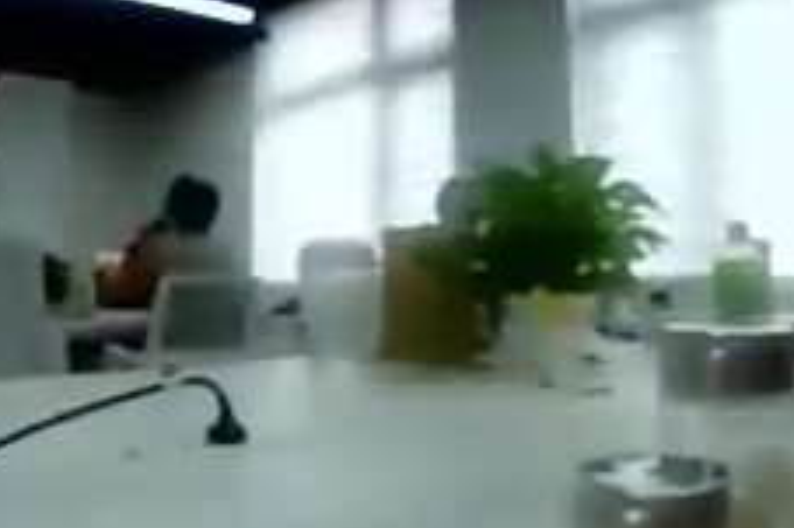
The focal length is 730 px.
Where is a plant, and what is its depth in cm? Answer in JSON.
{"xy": [547, 225], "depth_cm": 108.9}
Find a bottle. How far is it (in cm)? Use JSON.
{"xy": [739, 267], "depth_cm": 75.1}
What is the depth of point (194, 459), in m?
0.561
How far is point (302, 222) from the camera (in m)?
4.350
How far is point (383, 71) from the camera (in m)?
3.867
